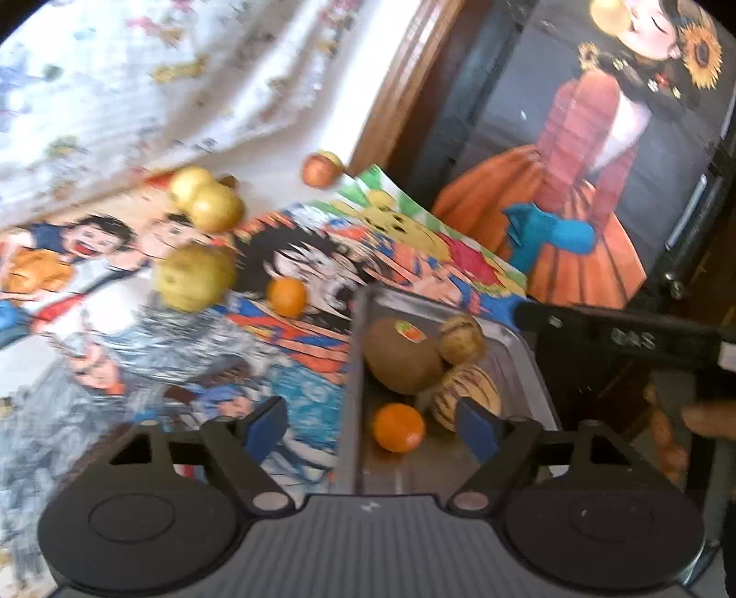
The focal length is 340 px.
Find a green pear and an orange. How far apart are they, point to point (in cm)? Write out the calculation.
Green pear: pixel (193, 276), depth ≈ 20.9 cm
Orange: pixel (398, 428), depth ≈ 20.5 cm
Gap in the image plane ≈ 16.8 cm
Depth gap = 20.9 − 20.5 = 0.4 cm
Total distance = √(gap in the image plane² + depth gap²) = √(16.8² + 0.4²) = 16.8 cm
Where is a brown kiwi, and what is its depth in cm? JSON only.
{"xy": [403, 357], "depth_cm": 23.5}
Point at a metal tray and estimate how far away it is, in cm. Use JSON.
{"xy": [511, 364], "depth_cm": 34.4}
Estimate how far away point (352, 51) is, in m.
0.50
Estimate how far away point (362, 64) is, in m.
0.53
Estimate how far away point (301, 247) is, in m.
0.37
